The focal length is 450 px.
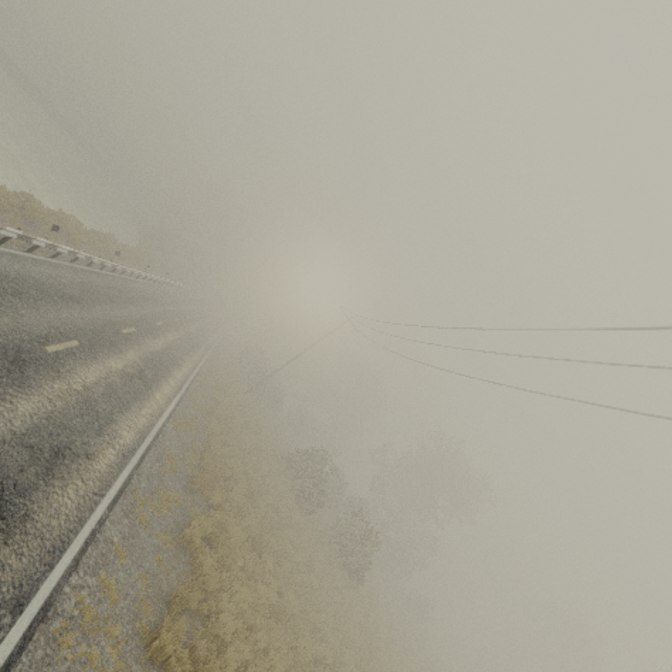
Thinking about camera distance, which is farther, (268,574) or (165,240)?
(165,240)

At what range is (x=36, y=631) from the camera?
21.2 ft

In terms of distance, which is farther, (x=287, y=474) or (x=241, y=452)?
(x=287, y=474)

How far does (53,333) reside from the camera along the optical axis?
1253cm

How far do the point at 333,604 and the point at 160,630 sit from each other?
565 inches

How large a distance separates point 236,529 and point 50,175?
102ft

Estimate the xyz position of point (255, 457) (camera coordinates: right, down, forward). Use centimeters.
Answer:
(-464, 690, 2676)

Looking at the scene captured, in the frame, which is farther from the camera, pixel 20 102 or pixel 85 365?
pixel 20 102

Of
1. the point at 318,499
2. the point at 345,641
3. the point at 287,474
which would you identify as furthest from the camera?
the point at 287,474

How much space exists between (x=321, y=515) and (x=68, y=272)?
74.8 ft

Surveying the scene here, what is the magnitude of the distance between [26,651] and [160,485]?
712 cm

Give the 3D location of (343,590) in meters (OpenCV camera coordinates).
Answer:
(0.38, 12.61, 23.69)

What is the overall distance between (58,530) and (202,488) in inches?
292

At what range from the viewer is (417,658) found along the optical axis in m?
28.7

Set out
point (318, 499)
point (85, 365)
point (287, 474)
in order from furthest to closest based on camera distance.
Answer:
point (287, 474), point (318, 499), point (85, 365)

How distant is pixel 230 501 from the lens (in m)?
17.2

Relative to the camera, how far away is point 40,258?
16.0 metres

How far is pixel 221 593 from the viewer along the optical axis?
12219mm

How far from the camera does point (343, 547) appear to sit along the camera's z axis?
90.4 ft
